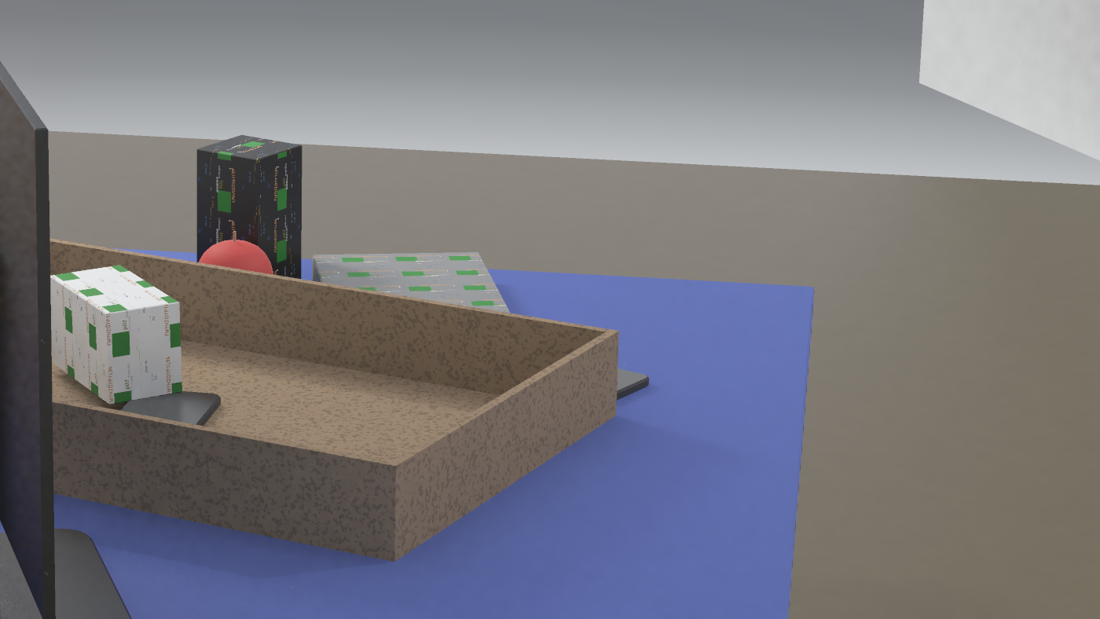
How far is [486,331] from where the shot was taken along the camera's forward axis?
109.64 inches

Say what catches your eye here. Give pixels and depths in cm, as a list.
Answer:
- box (252, 198): 303.0 cm

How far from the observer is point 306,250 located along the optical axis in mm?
6560

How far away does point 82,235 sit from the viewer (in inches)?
260.88

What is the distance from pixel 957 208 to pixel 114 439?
471.8 centimetres

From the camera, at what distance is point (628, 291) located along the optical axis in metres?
3.126

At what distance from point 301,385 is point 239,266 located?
218 mm

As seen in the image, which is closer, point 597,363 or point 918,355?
point 597,363

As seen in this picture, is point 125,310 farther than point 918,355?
No

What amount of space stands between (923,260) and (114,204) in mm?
1702

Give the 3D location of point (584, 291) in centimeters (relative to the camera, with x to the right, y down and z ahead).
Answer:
(3.3, -1.7, 312.1)

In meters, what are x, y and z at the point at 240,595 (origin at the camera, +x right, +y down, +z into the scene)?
(-0.223, 0.205, 2.339)

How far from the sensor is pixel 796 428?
2.740 metres

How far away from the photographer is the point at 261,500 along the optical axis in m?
2.450

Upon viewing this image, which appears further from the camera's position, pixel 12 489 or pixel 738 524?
pixel 738 524

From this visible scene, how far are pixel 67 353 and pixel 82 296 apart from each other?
0.070 metres

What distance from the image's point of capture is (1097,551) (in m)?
5.024

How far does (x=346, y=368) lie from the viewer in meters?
2.854
